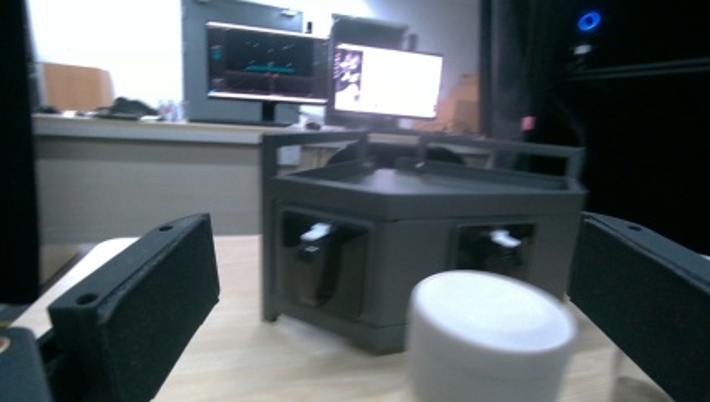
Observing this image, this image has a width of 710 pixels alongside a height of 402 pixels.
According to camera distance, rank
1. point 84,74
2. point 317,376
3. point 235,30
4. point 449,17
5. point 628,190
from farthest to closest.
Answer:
point 449,17, point 84,74, point 235,30, point 628,190, point 317,376

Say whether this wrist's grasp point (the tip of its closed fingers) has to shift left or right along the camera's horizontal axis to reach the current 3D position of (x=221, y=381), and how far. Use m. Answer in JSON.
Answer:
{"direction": "left", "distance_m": 0.092}

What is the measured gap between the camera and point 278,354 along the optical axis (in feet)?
0.837

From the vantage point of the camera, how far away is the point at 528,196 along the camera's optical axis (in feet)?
0.880

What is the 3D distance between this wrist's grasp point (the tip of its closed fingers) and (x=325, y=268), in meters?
0.138

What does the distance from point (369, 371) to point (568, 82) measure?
64.84 inches

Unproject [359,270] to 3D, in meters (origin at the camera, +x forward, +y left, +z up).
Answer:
(0.249, -0.003, -0.047)

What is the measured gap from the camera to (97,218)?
146.5 centimetres

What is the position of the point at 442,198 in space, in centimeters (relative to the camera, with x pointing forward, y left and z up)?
(24.3, -5.9, 0.2)

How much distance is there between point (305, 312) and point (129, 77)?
410.9 cm

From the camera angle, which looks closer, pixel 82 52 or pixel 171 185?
pixel 171 185

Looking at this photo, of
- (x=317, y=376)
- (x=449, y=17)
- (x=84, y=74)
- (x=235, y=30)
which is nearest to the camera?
(x=317, y=376)

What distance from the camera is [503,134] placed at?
161.8 centimetres

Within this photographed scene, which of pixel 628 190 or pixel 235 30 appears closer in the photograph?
pixel 628 190

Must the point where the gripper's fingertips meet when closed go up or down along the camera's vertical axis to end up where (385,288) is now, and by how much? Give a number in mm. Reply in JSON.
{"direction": "down", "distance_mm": 50}

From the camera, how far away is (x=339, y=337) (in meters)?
0.280

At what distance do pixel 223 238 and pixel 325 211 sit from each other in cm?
29.6

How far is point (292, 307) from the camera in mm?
285

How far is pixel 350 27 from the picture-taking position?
12.120 feet

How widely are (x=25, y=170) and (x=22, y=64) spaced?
12.06 inches

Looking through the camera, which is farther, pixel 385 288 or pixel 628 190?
pixel 628 190

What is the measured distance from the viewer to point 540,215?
0.902ft

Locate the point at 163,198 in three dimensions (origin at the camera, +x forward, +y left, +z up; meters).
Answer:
(1.525, 0.806, 0.015)

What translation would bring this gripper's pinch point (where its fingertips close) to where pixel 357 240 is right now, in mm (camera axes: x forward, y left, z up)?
(133, 8, -18)

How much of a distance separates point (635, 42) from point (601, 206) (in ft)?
2.020

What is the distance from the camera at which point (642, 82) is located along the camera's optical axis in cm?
129.0

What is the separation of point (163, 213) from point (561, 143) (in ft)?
5.719
